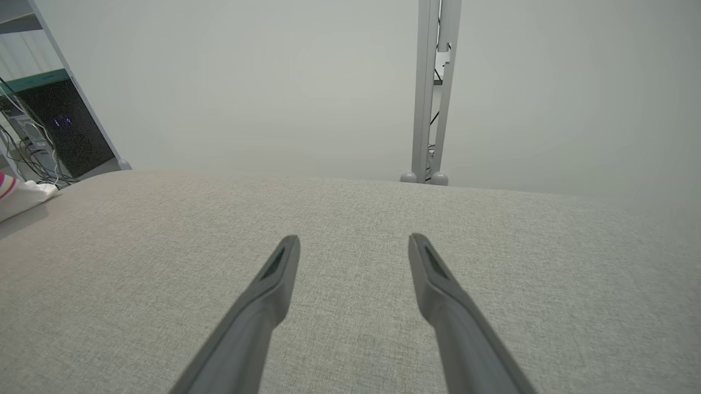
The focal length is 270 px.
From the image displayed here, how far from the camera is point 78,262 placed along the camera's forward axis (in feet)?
0.876

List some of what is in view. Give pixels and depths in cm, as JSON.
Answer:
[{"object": "metal post", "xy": [432, 92], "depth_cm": 54.1}]

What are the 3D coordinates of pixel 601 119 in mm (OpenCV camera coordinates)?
(463, -185, 477)

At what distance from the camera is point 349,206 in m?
0.316

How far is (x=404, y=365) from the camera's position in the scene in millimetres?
162

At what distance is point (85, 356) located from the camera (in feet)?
0.602

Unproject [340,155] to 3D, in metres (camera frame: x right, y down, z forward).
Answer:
(-0.022, -0.161, 0.675)

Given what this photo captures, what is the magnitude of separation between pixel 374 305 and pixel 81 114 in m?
2.085

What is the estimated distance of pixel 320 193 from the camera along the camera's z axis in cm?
35.2

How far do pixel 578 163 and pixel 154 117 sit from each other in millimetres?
1064

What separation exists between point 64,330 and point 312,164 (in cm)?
57.5

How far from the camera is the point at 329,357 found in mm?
169

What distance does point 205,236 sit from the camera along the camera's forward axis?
0.284 m

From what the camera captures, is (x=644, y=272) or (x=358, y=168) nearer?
(x=644, y=272)

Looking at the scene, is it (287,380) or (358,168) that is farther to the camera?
(358,168)

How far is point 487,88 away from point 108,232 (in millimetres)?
636

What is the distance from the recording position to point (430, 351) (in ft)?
0.548
